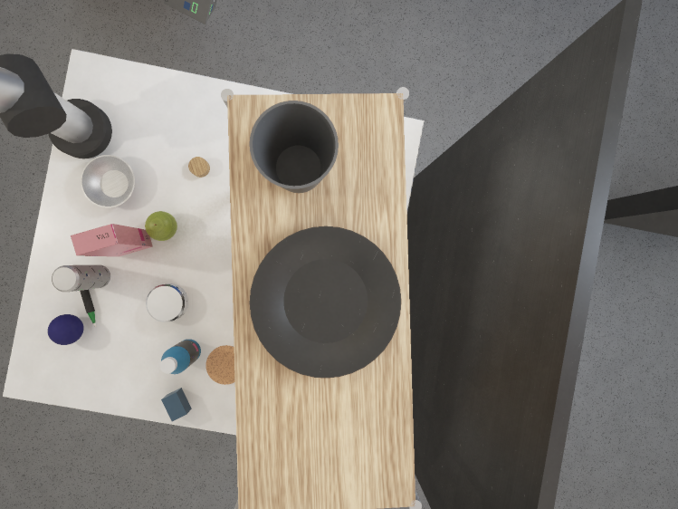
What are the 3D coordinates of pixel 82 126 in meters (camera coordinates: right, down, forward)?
(-0.541, -0.271, 0.881)

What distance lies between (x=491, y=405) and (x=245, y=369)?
1.290 ft

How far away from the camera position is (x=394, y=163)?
20.72 inches

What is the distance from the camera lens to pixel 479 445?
671mm

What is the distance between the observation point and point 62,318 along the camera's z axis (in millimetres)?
892

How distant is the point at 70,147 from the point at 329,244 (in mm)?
742

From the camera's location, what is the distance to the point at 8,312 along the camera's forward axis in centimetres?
173.0

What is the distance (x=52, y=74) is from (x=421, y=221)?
1655 millimetres

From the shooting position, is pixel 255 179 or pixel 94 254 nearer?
pixel 255 179

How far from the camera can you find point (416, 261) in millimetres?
1318

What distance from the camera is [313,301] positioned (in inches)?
20.24

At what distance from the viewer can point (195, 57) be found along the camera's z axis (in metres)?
1.788

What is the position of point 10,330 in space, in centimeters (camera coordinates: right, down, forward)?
(-136.7, 31.5, 172.9)

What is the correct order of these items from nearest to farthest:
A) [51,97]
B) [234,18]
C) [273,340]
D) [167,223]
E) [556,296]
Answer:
[273,340] → [556,296] → [51,97] → [167,223] → [234,18]

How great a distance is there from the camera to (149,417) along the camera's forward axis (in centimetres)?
94.9

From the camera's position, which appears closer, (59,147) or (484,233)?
(484,233)

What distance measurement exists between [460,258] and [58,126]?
2.794ft
